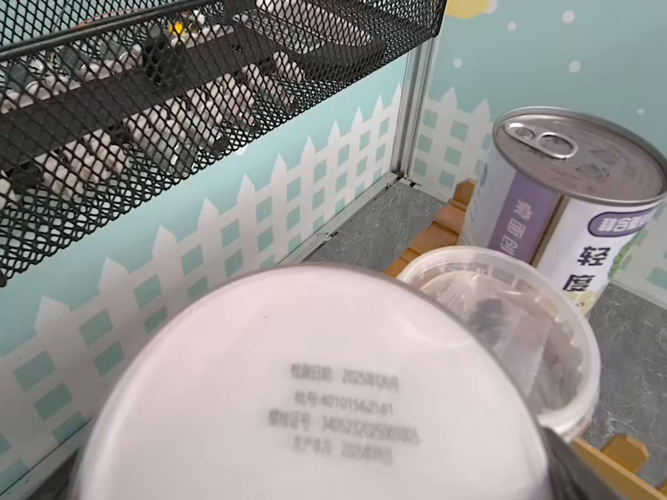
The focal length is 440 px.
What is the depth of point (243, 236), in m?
0.583
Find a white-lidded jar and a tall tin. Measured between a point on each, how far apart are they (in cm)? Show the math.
White-lidded jar: pixel (314, 463), depth ≈ 7.4 cm
Tall tin: pixel (575, 181), depth ≈ 18.0 cm
Difference across the image ≈ 11.9 cm
Depth difference = 18.0 − 7.4 = 10.6 cm
Straight-line distance = √(difference across the image² + depth difference²) = √(11.9² + 10.6²) = 15.9 cm
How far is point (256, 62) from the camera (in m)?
0.286
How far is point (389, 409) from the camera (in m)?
0.082
